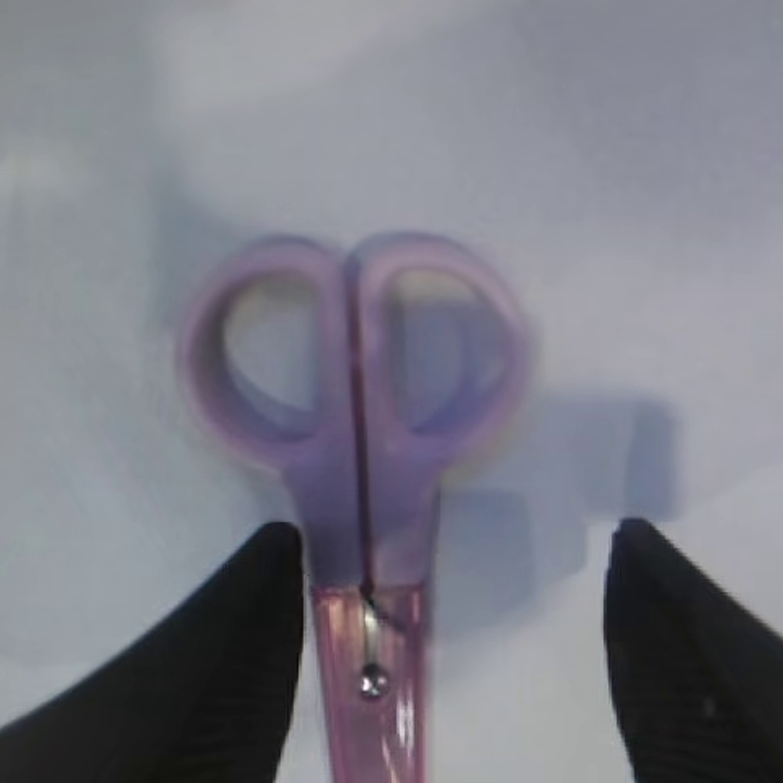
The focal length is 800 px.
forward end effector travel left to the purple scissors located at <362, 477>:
0.5 cm
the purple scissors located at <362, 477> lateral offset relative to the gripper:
left: 1.4 cm
